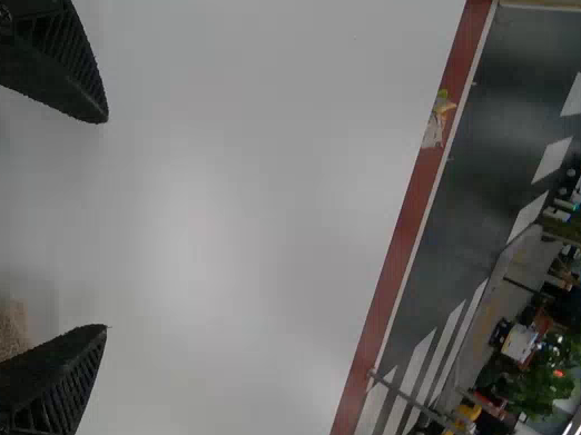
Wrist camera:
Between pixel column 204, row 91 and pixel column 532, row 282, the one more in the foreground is pixel column 204, row 91.
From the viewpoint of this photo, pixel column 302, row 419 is 59 centimeters away.
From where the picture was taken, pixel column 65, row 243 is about 23 centimeters away.
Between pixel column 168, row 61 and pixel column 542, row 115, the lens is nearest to pixel column 168, row 61.
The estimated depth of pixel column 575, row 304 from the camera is 631 centimeters.
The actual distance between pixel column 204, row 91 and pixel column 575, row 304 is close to 744 centimeters.
